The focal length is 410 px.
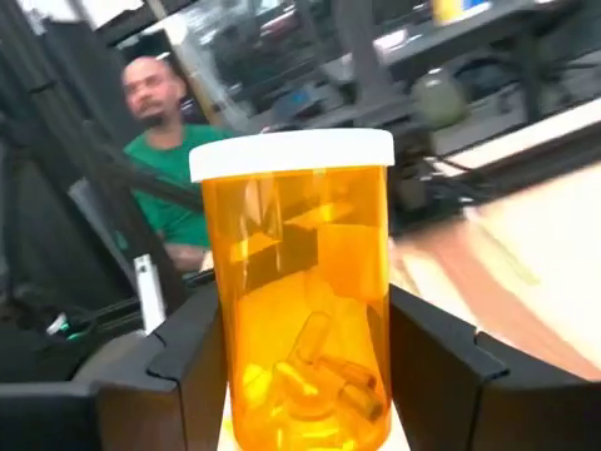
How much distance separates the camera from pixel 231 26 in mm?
3021

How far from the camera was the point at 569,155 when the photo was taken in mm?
531

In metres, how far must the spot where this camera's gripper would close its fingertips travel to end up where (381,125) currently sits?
0.406

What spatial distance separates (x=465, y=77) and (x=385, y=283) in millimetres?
3728

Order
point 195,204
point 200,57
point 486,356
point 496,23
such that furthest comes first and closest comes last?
point 200,57 → point 496,23 → point 195,204 → point 486,356

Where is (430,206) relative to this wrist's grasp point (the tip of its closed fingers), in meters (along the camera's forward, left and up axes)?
(0.434, -0.166, 0.044)

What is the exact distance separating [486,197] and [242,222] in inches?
20.64

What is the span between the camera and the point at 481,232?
490 mm

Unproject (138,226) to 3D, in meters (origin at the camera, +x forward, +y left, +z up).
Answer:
(0.529, 0.218, -0.001)

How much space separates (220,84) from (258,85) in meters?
0.301

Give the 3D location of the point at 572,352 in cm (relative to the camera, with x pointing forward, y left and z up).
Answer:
(31.4, -20.1, -9.4)

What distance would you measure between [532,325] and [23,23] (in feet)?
1.935

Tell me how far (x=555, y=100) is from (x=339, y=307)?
3.484 metres

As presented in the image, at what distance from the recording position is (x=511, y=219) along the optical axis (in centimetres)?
48.8

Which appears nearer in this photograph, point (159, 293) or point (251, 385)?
point (251, 385)

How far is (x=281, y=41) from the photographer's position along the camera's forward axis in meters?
3.019

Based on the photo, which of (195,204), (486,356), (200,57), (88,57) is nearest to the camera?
(486,356)

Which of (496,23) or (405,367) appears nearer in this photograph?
(405,367)

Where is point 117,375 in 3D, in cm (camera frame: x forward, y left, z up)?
(5.8, 2.7, -2.2)

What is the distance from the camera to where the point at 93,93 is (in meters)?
2.324

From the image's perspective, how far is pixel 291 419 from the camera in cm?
8.0

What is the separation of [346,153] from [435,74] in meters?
3.737

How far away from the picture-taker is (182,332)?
7.3 centimetres

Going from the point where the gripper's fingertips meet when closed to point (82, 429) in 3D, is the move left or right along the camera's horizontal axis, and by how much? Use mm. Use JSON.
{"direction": "left", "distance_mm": 22}

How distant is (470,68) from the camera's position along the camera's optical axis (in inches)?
131.88

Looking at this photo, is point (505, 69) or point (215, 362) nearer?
point (215, 362)

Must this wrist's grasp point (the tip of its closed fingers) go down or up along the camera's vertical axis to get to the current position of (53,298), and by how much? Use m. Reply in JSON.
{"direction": "down", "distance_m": 0.101}
